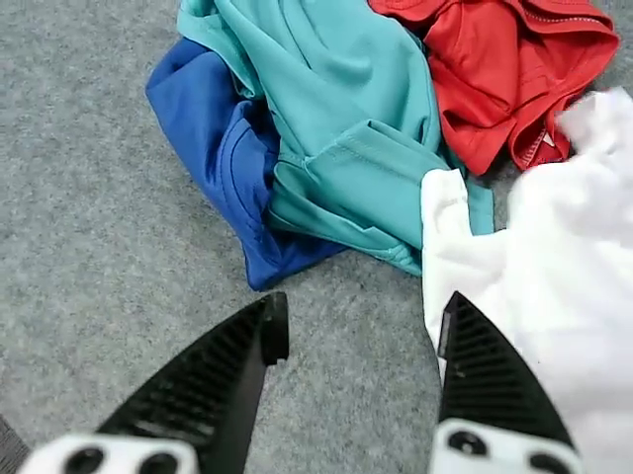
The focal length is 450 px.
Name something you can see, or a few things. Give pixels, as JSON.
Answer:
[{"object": "blue shirt", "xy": [223, 148]}]

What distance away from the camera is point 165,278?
0.925ft

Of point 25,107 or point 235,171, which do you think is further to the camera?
point 25,107

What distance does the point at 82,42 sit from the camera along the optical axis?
34.6cm

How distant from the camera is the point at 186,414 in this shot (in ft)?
0.280

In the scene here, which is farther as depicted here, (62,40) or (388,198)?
(62,40)

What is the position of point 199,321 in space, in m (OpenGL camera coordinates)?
(-0.063, -0.054, -0.270)

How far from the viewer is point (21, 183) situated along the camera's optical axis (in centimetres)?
31.7

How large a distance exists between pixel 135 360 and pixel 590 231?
26.6 centimetres

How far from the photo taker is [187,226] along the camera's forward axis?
0.946 feet

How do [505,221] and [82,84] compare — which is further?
[82,84]

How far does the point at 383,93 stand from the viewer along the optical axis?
0.838 feet

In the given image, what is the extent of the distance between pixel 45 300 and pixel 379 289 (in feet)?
0.694

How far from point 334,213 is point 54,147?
21.1 centimetres

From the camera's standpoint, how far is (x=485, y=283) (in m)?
0.245

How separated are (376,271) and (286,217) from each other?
0.061 m

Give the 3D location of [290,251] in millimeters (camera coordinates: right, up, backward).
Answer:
(-9, -12, -270)

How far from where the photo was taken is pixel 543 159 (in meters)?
0.263
